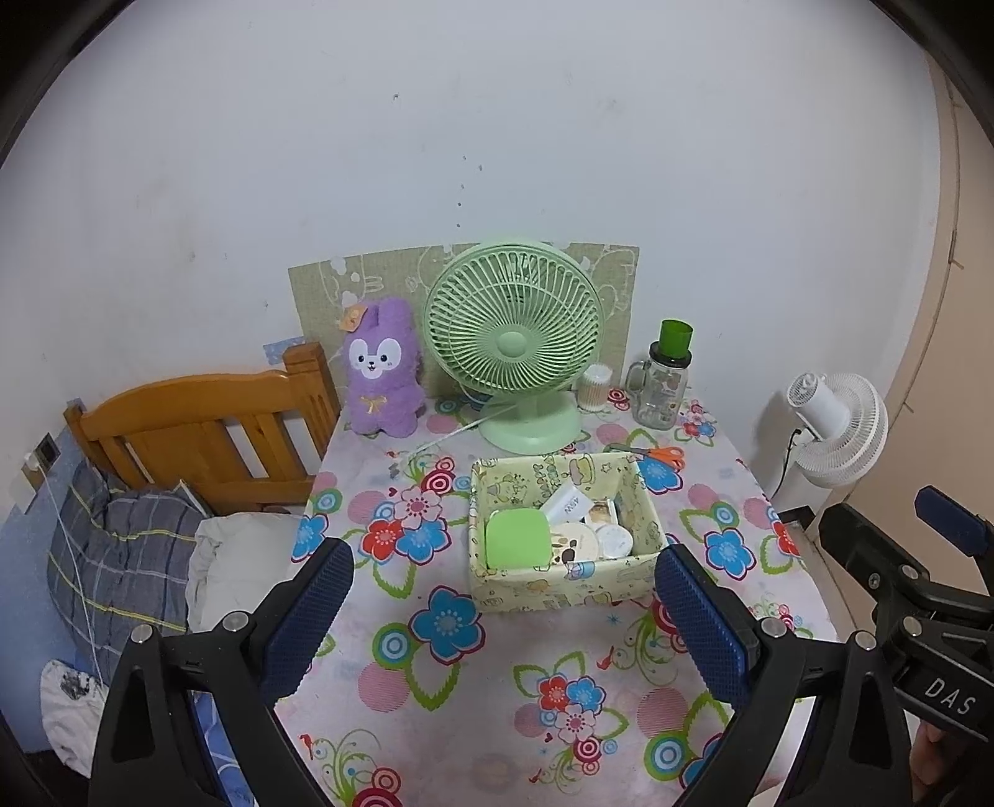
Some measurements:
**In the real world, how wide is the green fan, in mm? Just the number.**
217

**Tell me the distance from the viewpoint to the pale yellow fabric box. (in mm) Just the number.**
470

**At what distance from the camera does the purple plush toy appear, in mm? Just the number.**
582

